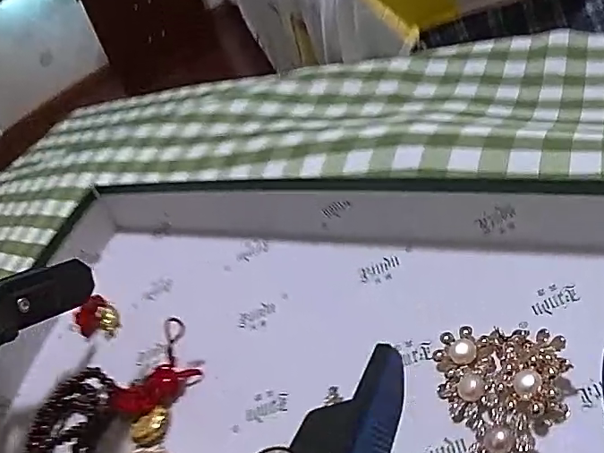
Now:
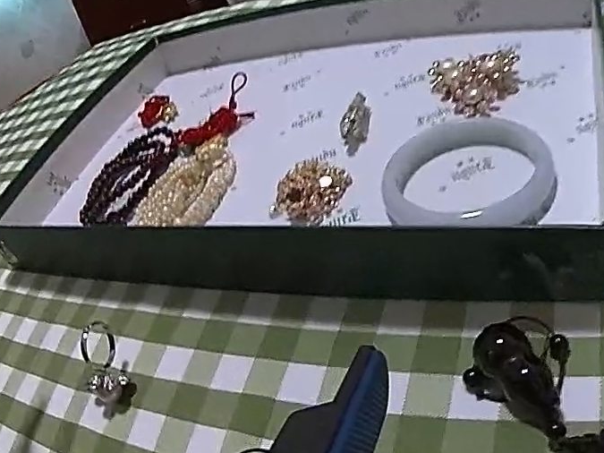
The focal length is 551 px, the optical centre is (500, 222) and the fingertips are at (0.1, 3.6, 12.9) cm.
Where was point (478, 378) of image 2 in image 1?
out of view
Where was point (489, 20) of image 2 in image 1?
[529, 233]
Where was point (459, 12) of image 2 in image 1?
[483, 221]
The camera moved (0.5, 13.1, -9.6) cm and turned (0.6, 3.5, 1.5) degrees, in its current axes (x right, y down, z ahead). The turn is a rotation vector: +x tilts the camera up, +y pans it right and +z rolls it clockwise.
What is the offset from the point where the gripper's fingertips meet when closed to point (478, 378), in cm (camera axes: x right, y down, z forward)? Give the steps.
In image 1: out of view, so can't triangulate
Depth by eye ≈ 15.8 cm
Right of the camera = (x - centre x) × depth / focal length = (478 - 500) × 15.8 / 551 = -0.6 cm
Down from the camera = (y - centre y) × depth / focal length = (378 - 222) × 15.8 / 551 = 4.5 cm
From the fingertips = (right, down, depth) - fingertips = (-0.6, 4.5, 15.8) - (0.1, 3.6, 12.9) = (-0.7, 0.9, 2.9) cm
If I closed now, would that point be between the fingertips? no
